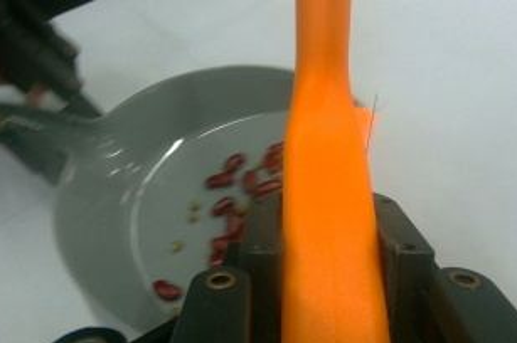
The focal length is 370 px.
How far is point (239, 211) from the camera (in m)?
0.21
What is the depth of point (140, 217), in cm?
22.2
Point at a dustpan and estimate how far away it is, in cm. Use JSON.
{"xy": [117, 227], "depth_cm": 21.6}
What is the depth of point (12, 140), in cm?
19.9
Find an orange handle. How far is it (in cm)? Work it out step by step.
Location: (332, 209)
Endpoints: (282, 201), (373, 201)
Span in the image = 373 - 282 = 91 px
Actual span ~ 2.3 cm
Depth = focal length * actual span / span in the image = 370 * 2.3 / 91 = 9.4 cm
